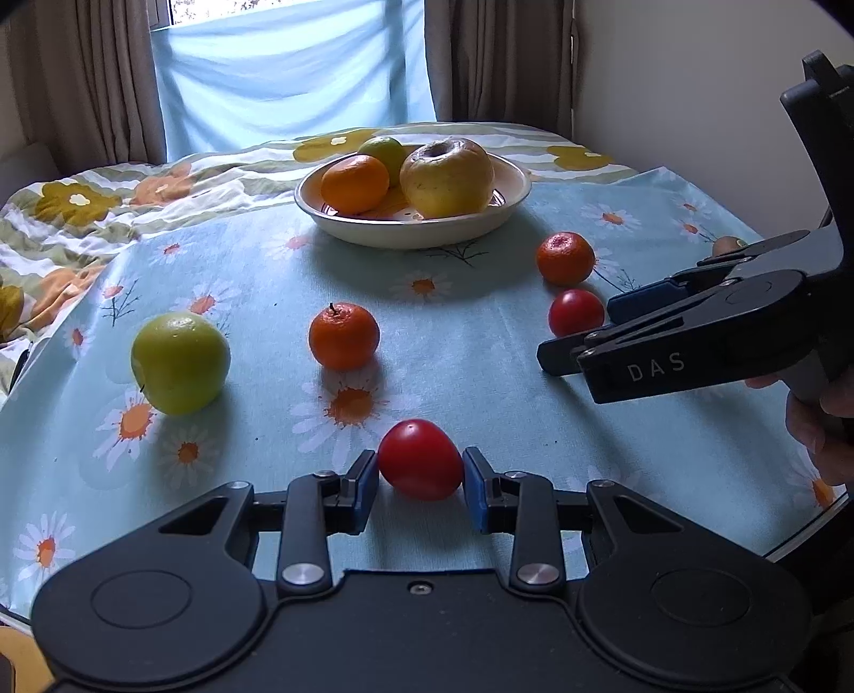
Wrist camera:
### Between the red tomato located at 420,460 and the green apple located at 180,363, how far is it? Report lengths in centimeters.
12.5 centimeters.

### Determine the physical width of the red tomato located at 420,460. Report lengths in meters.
0.034 meters.

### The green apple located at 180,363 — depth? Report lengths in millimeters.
169 millimeters.

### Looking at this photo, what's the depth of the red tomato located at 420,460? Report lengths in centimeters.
14.1 centimeters.

